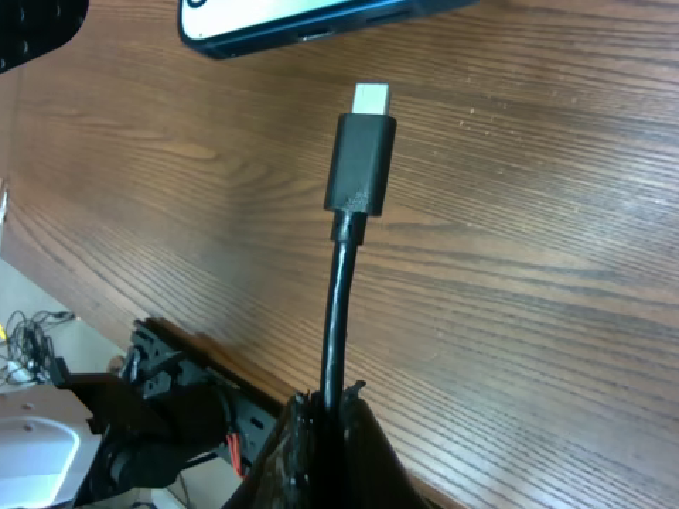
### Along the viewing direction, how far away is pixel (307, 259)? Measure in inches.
approximately 15.9 inches

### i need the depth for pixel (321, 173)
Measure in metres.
approximately 0.394 metres

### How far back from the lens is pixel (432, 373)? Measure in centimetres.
approximately 34.5 centimetres

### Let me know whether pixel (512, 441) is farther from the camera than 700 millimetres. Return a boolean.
false

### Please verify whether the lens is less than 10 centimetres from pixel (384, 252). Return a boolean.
false

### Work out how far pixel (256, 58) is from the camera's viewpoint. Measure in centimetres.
approximately 43.2 centimetres

